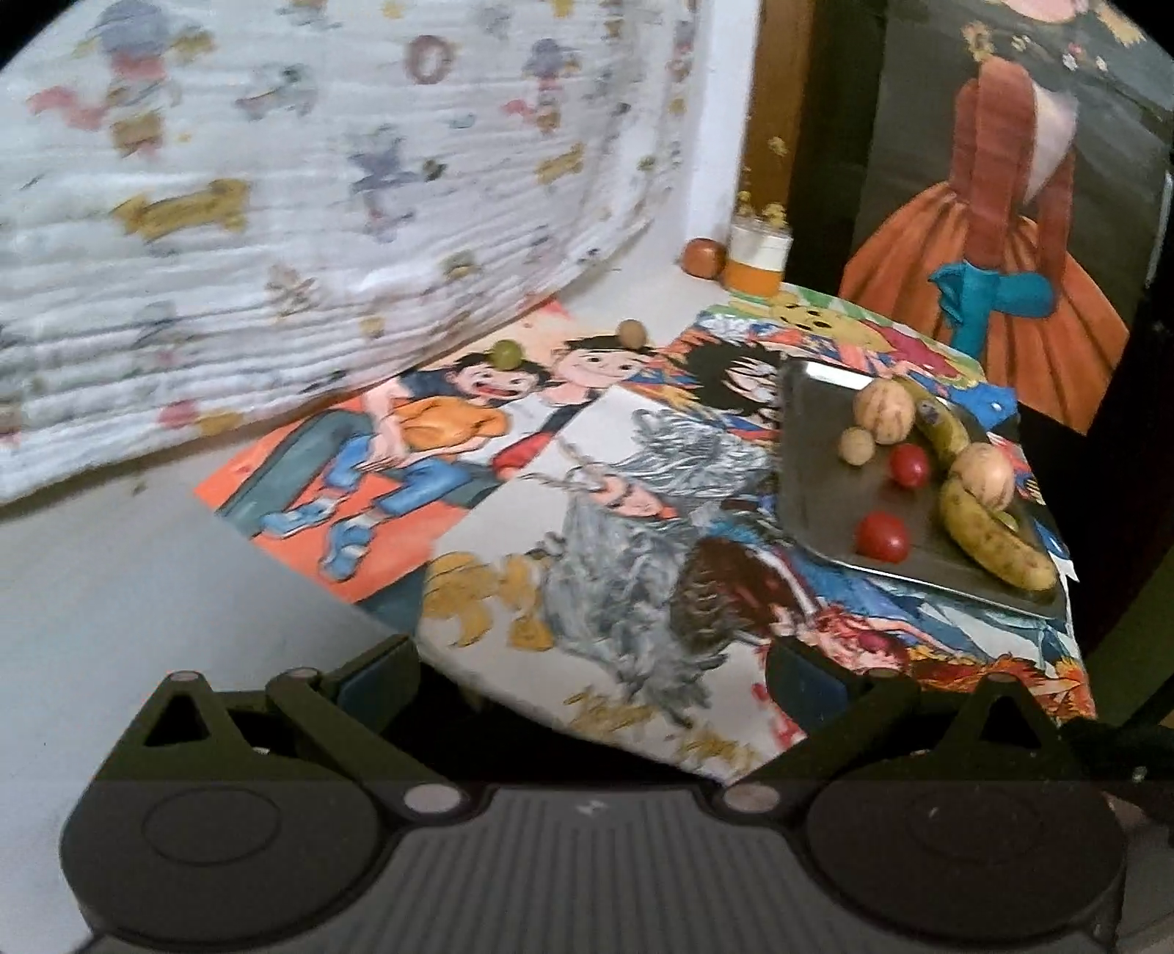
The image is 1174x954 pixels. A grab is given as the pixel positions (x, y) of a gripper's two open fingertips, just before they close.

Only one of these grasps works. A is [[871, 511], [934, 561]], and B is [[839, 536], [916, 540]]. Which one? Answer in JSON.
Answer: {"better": "B", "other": "slips"}

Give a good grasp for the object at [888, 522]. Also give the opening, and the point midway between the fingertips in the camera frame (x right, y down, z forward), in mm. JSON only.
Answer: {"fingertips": [[854, 509], [915, 580]], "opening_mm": 67, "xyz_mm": [165, 19, 277]}

